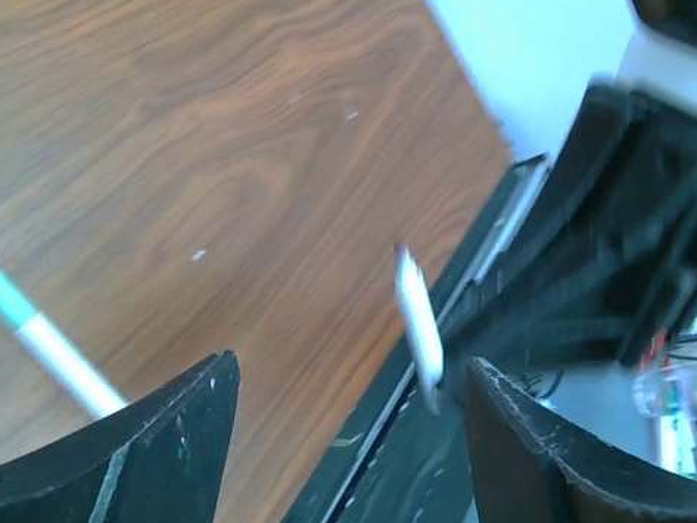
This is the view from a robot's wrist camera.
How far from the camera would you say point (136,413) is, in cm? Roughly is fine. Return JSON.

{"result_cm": 10}

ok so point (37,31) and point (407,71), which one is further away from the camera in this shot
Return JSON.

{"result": "point (407,71)"}

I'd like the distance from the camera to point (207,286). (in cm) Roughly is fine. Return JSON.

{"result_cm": 37}

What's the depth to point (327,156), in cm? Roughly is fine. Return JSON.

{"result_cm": 47}

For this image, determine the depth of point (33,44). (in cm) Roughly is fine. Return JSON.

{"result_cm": 33}

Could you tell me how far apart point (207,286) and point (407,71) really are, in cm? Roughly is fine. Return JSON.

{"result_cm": 34}

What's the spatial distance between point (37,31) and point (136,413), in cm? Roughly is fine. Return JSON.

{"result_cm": 31}

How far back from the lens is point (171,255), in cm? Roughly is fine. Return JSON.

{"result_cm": 36}

